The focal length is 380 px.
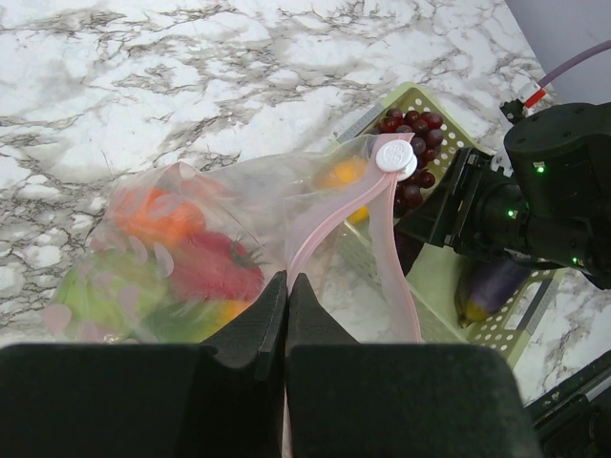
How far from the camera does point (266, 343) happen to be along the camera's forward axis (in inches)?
3.10

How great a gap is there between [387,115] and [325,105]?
0.100 meters

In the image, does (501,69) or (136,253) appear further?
(501,69)

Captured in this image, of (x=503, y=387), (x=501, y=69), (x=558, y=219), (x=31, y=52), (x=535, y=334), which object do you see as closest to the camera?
(x=503, y=387)

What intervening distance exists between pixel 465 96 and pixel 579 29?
0.252m

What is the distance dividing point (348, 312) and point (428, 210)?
0.147 metres

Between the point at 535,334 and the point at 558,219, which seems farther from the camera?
the point at 535,334

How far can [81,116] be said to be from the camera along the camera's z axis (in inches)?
16.07

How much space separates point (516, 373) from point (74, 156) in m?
0.589

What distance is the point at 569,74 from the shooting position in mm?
658

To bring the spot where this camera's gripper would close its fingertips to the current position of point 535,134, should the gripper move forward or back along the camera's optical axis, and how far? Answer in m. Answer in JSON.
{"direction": "forward", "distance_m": 0.107}

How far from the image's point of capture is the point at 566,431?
476mm

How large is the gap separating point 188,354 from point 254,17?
1.889 ft

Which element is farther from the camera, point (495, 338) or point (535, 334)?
point (535, 334)

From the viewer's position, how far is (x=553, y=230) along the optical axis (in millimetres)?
286

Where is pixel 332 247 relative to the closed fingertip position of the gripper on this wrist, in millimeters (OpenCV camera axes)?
(35, -2, 291)

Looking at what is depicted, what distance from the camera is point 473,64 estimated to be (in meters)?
0.622

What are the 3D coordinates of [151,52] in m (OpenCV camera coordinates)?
(-0.193, -0.221, 0.454)

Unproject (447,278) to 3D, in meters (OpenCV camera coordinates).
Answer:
(0.180, 0.058, 0.485)

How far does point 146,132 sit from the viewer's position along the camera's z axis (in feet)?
1.394

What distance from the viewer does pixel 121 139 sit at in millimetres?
414

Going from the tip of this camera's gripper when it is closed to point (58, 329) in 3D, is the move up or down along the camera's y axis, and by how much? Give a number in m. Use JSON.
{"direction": "down", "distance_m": 0.066}

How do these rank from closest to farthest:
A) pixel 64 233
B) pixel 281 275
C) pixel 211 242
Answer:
1. pixel 281 275
2. pixel 211 242
3. pixel 64 233

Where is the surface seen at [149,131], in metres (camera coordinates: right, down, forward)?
(-0.183, -0.117, 0.426)

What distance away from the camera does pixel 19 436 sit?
0.095 feet

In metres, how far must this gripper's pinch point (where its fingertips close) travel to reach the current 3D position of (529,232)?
0.246

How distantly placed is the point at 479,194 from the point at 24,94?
48.0 centimetres
